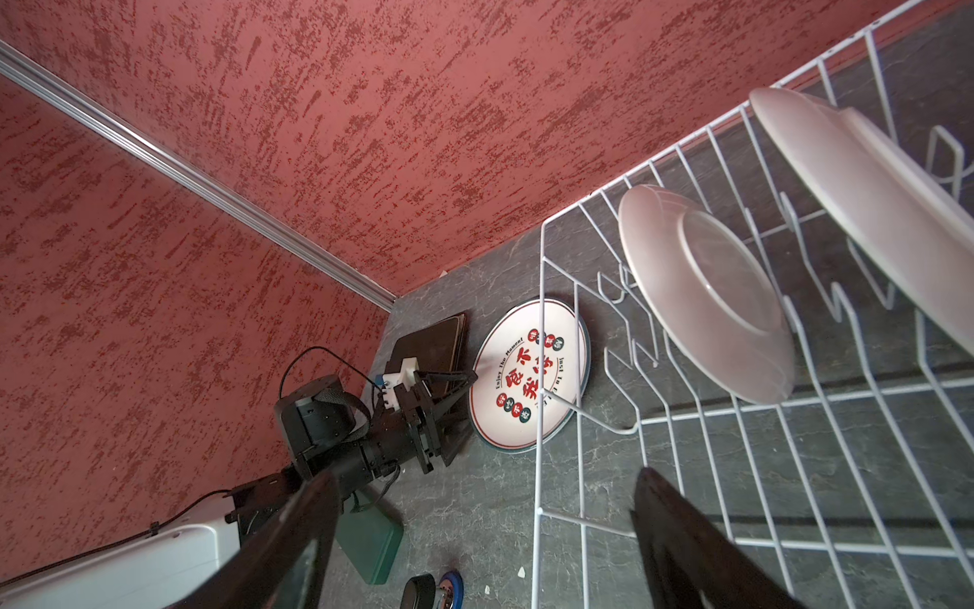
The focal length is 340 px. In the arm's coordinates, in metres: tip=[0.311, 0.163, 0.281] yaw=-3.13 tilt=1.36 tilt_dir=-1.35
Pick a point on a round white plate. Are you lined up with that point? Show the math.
Round white plate: pixel (701, 280)
Where the gripper would land if it went straight down: (754, 595)
Offset right in the picture ≈ 0.074 m (as if seen from straight overhead; perspective puts the point's pixel left of the landing spot)
Offset up in the picture ≈ 0.132 m
Picture right, in the arm's axes = (cos(yaw), sin(yaw)) = (cos(-3.13), sin(-3.13)) = (-1.000, -0.012)
Picture up, in the arm's axes = (-sin(yaw), cos(yaw)) = (0.012, -1.000)
Move = offset right × picture right + offset up × picture up = 0.074 × (-1.000, -0.012) + 0.132 × (0.012, -1.000) = (-0.072, -0.133) m
Goal = tip + move = (0.311, 0.163) + (-0.072, -0.133) = (0.239, 0.030) m
Length of the move = √((-0.072)² + (-0.133)²) = 0.151 m
Lined up (within 0.02 m)? 0.151 ≥ 0.02, so no
